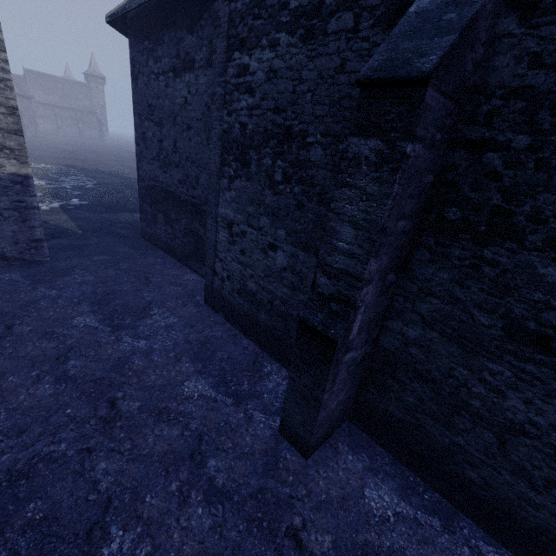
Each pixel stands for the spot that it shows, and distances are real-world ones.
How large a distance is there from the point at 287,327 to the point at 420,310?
255 cm

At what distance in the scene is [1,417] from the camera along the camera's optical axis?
407 cm

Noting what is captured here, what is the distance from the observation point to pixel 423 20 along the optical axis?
2.54 m

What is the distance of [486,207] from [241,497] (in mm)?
4494

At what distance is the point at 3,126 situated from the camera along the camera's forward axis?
22.9 ft

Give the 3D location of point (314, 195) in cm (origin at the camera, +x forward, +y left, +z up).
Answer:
(443, -57, 131)

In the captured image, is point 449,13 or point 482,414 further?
point 482,414

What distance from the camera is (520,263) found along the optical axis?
9.23 feet

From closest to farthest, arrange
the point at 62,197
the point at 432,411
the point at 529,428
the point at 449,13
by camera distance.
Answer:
the point at 449,13 < the point at 529,428 < the point at 432,411 < the point at 62,197

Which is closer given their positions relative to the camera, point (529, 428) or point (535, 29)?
point (535, 29)

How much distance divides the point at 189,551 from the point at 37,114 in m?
92.1

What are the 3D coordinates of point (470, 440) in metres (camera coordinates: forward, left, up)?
(3.49, -2.42, -2.04)

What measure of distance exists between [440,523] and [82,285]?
356 inches

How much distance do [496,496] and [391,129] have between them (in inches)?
175

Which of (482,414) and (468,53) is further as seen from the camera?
(482,414)

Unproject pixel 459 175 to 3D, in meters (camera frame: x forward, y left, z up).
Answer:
(3.03, -1.98, 1.11)

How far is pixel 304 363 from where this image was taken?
12.0 ft

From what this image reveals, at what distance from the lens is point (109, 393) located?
15.3ft

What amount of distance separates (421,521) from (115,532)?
371cm

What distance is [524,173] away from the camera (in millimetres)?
2666

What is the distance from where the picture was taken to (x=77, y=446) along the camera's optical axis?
385 cm

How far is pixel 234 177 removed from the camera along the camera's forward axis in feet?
18.7

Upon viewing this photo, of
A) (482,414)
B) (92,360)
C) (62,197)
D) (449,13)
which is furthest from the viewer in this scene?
(62,197)
